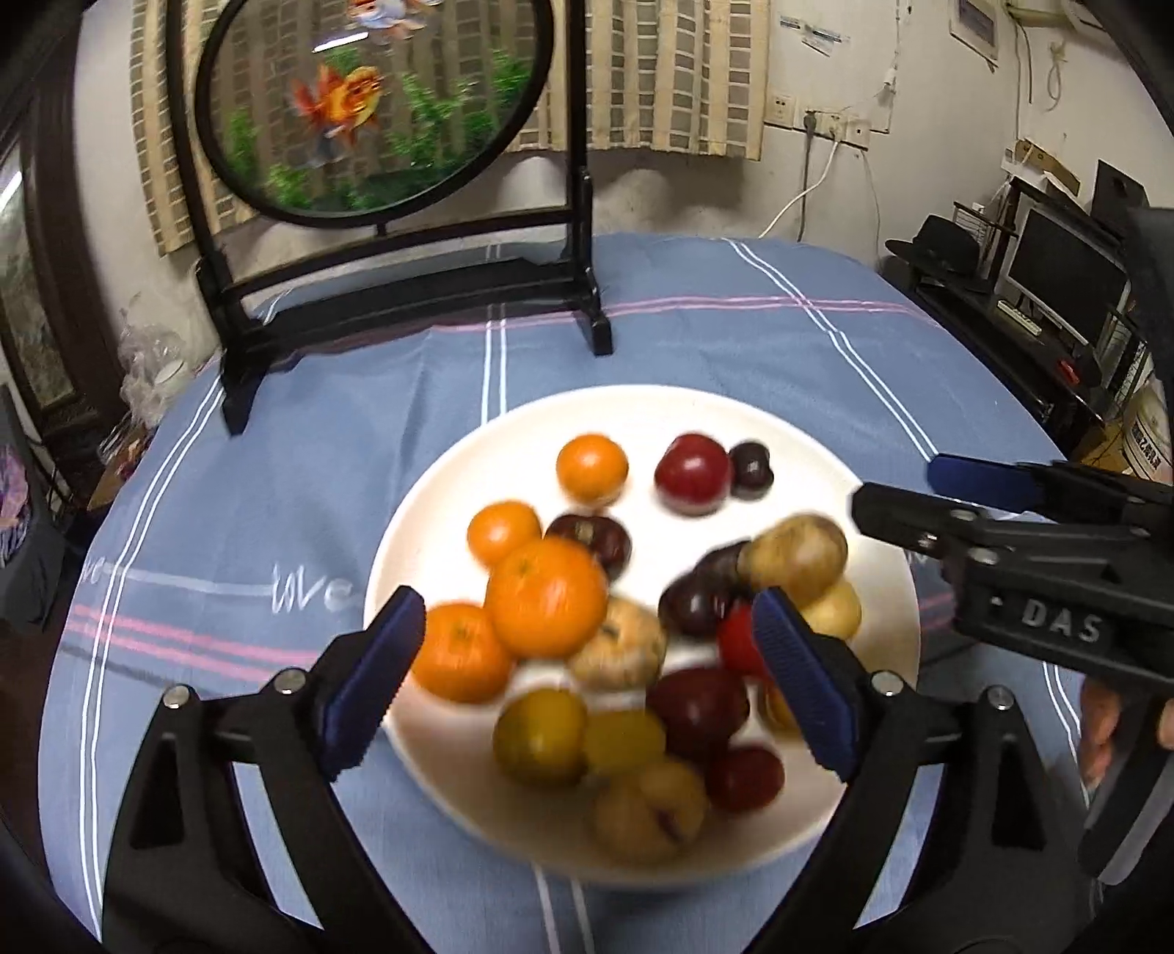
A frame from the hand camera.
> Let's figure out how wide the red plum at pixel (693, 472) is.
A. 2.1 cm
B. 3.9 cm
B
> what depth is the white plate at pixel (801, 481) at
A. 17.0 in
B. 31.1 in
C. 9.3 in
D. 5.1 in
C
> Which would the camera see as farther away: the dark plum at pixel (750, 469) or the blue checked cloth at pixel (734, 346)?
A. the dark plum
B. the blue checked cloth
B
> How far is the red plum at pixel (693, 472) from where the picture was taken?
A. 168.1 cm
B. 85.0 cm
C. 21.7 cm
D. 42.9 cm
C
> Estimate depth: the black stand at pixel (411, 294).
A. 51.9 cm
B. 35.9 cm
B
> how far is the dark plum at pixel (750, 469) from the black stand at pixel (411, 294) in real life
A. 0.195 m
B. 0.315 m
B
